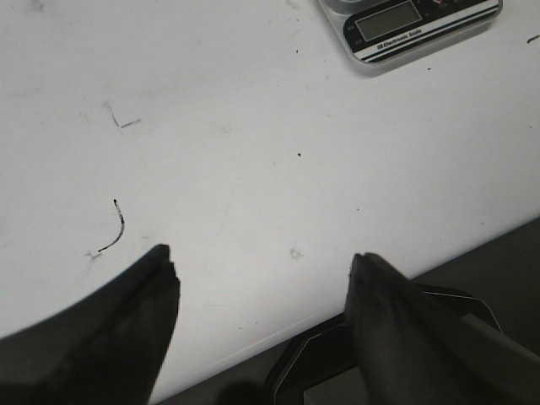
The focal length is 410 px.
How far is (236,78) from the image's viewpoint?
359 millimetres

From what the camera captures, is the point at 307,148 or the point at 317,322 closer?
the point at 317,322

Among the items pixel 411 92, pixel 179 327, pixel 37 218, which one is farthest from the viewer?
pixel 411 92

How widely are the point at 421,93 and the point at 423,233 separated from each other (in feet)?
0.398

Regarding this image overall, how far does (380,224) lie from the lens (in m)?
0.326

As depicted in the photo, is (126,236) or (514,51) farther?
(514,51)

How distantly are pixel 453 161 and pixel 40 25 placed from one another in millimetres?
376

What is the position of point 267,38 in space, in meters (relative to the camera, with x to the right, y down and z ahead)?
(-0.003, -0.130, 0.370)

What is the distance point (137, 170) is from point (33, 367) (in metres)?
0.286

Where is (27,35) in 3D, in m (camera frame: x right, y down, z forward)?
(-0.215, -0.131, 0.368)

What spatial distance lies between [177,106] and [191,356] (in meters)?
0.198

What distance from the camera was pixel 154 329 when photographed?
0.325ft

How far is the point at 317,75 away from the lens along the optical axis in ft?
1.184

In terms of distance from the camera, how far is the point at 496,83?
0.360 m

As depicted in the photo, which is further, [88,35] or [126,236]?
[88,35]

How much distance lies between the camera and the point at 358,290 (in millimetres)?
111

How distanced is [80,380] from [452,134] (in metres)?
0.341

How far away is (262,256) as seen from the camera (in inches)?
12.52

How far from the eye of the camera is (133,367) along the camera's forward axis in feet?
0.291

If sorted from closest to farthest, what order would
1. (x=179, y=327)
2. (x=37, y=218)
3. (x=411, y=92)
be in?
(x=179, y=327)
(x=37, y=218)
(x=411, y=92)

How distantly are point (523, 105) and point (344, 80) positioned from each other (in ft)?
0.500

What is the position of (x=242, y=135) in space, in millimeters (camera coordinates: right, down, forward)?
(-24, -40, 345)

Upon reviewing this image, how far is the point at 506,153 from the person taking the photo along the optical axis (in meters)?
0.343
